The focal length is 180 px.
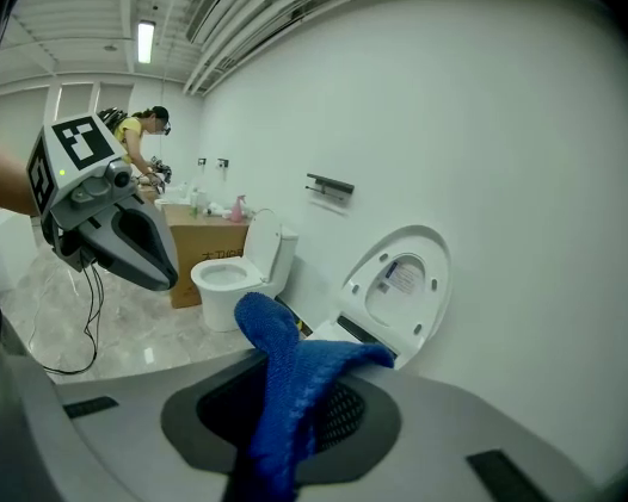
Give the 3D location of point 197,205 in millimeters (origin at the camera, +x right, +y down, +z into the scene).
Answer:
(-892, -368, 1205)

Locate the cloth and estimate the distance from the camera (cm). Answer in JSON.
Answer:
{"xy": [282, 388], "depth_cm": 7.3}

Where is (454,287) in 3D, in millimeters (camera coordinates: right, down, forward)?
(622, 152, 698)

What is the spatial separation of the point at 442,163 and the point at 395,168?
0.743 ft

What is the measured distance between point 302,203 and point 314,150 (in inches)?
15.10

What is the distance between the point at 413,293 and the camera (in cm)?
73.8

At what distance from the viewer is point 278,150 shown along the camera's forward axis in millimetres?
1435

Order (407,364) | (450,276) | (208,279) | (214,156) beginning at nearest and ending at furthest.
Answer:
(450,276)
(407,364)
(208,279)
(214,156)

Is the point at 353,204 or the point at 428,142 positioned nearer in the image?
the point at 428,142

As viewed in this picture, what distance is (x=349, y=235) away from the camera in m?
1.062

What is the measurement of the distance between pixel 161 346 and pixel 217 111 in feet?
11.661

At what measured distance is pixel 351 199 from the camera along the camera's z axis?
103.9cm

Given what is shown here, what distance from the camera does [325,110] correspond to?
110.7cm

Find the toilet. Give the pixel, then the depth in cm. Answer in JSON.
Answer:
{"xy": [396, 292], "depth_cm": 77.7}

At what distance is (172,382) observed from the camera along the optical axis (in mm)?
47

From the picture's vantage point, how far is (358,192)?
3.298 ft

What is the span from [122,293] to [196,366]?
1.441 meters

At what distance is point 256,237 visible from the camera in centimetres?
120.0

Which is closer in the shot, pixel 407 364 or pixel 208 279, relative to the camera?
pixel 407 364
